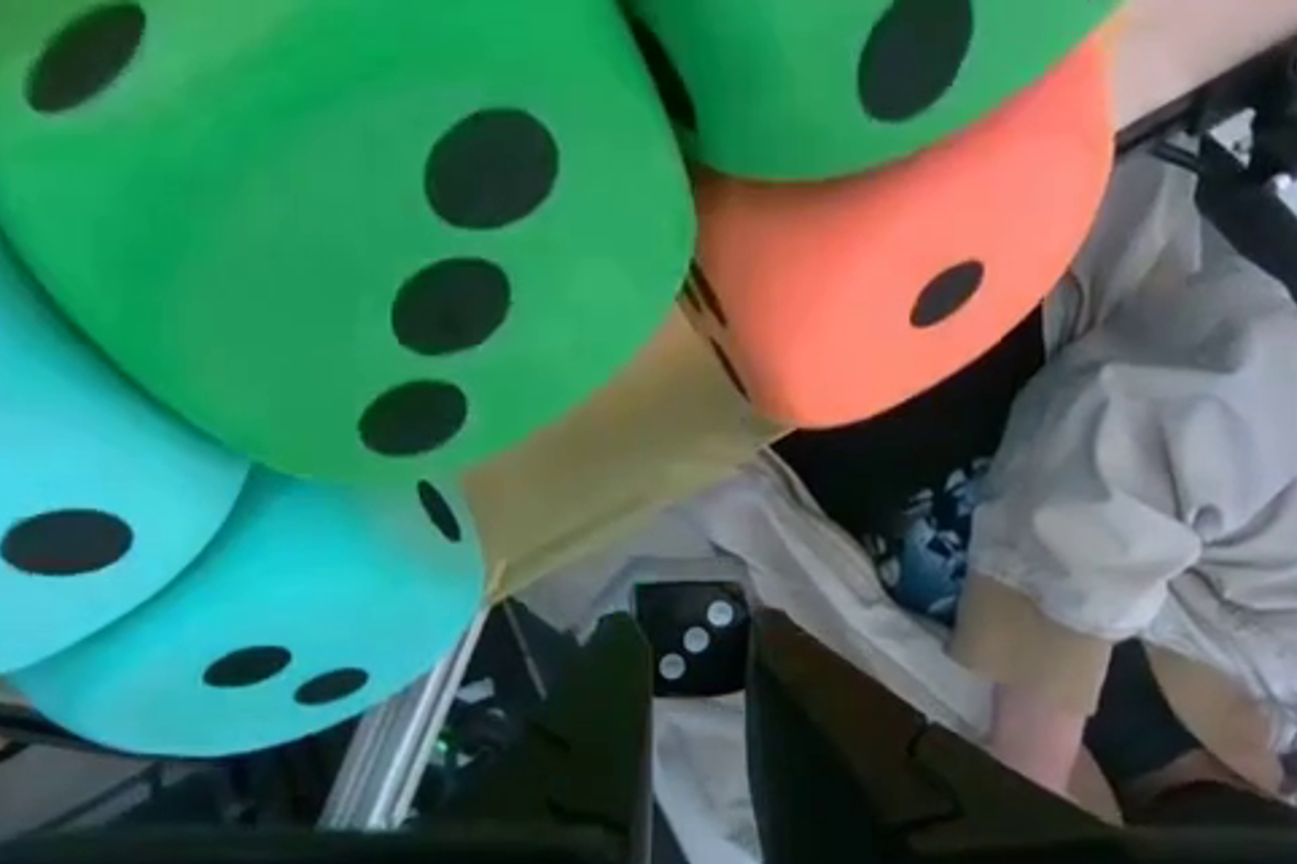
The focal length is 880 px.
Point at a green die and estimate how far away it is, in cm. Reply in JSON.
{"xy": [340, 197], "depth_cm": 10.1}
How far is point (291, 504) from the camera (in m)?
0.159
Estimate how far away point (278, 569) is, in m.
0.164
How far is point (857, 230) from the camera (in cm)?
14.7
